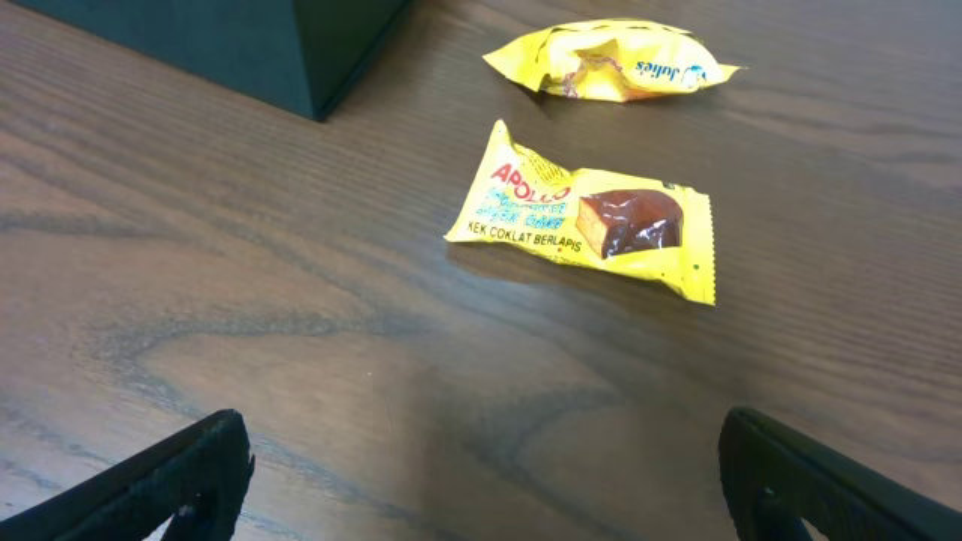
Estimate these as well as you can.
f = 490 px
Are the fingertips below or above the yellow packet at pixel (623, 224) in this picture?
Below.

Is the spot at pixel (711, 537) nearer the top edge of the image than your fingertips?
No.

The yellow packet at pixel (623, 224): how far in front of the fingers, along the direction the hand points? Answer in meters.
About 0.113 m.

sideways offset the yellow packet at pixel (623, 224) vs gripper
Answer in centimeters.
Right: 5.8 cm.

